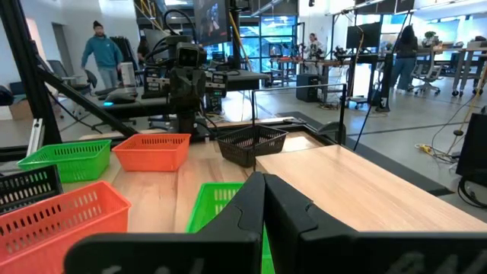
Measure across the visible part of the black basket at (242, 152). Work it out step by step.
True size ≈ 17.1 cm
Edge pixels: (223, 156), (287, 132)
Size in pixels = √((287 - 223)² + (156 - 132)²) = 68 px
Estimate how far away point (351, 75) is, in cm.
386.1
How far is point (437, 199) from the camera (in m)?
0.357
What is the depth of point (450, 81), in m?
4.671
